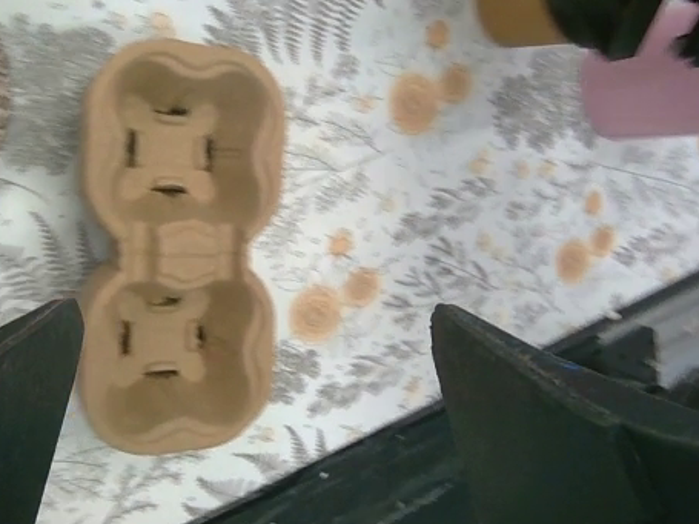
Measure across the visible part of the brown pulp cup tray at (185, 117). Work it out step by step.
True size ≈ 21.2 cm
Edges: (178, 451), (184, 42)
Apparent size = √((184 − 178)² + (451 − 42)²) = 409 px
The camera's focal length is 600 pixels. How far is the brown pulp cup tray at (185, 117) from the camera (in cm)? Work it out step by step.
Depth = focal length × true size ÷ apparent size = 600 × 21.2 ÷ 409 = 31.1 cm
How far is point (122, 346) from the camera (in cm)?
34.6
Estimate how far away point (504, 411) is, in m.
0.105
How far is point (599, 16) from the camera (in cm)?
33.5
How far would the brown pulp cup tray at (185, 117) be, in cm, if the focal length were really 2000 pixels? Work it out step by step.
Depth = focal length × true size ÷ apparent size = 2000 × 21.2 ÷ 409 = 103.7 cm
